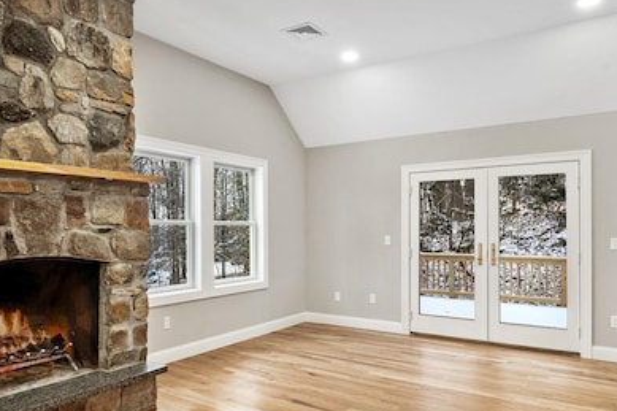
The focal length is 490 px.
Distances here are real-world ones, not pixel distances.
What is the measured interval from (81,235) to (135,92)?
1.76 m

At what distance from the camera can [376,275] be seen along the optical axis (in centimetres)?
627

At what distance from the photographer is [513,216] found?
548cm

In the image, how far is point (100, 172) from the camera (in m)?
3.10

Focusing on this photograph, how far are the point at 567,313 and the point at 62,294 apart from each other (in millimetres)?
4766

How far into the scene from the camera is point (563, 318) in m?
5.19

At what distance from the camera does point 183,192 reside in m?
5.02

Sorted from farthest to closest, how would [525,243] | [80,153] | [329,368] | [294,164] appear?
1. [294,164]
2. [525,243]
3. [329,368]
4. [80,153]

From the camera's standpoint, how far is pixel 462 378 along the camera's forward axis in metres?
4.28

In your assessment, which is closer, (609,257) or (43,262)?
(43,262)

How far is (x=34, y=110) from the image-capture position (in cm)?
292

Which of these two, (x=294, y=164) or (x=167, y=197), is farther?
(x=294, y=164)

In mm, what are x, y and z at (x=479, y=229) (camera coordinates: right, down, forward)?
(1905, 277, 5637)

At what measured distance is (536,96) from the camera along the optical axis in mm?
5189

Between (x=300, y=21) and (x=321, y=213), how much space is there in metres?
3.02

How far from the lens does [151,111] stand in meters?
4.49

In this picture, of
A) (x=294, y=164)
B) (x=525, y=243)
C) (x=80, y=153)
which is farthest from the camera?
(x=294, y=164)

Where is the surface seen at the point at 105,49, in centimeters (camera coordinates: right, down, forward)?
(-142, -108, 338)

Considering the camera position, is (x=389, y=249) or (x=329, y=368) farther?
(x=389, y=249)

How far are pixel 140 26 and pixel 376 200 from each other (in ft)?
11.4

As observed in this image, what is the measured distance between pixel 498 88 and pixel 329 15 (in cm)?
213

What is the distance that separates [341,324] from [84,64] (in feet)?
14.9

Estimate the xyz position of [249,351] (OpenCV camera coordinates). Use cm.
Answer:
(-63, 155, 508)
